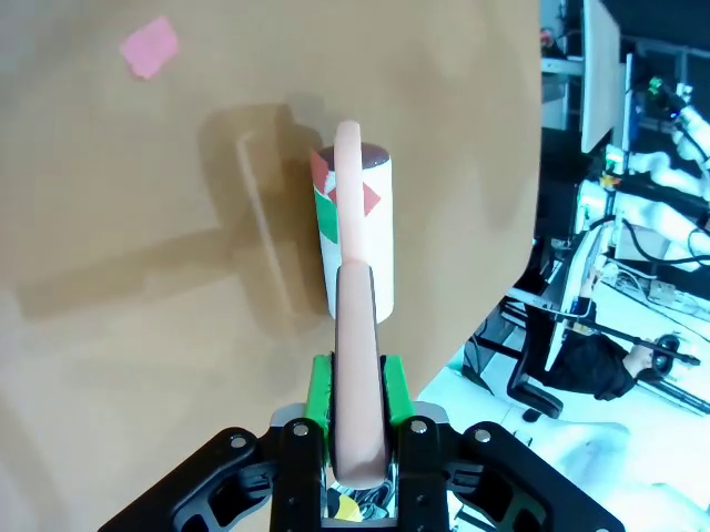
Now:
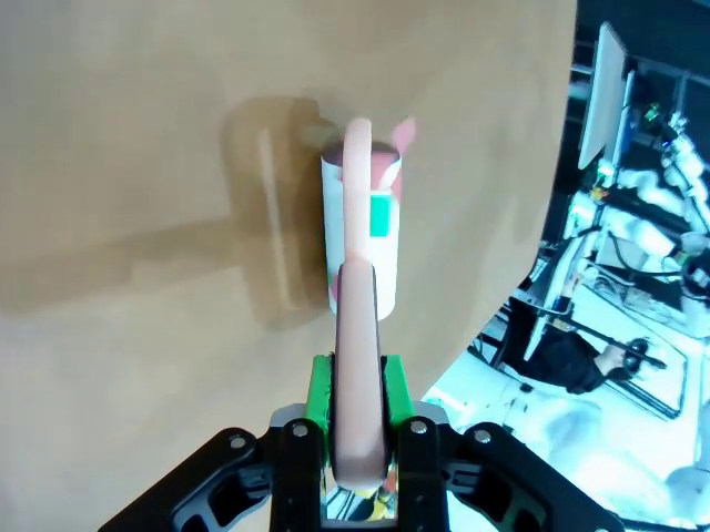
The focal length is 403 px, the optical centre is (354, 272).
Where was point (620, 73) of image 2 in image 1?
[617, 54]
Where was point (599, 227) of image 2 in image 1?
[613, 217]
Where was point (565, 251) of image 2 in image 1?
[578, 247]
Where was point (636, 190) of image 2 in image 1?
[649, 173]
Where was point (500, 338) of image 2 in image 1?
[520, 348]
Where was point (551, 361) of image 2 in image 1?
[575, 369]
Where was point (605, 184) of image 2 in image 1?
[615, 171]
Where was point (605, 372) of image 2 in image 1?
[634, 374]
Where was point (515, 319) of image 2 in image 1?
[534, 327]
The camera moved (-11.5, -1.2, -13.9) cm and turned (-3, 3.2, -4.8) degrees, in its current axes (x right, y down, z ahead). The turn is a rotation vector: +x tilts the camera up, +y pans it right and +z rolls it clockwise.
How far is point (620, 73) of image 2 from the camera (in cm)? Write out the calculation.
Match in image 1: (617, 54)
Lens distortion: too large to triangulate
Depth by eye: about 166.0 cm
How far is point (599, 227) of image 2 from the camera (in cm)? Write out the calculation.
Match in image 1: (613, 217)
Lens distortion: too large to triangulate
Depth by eye: about 148.7 cm
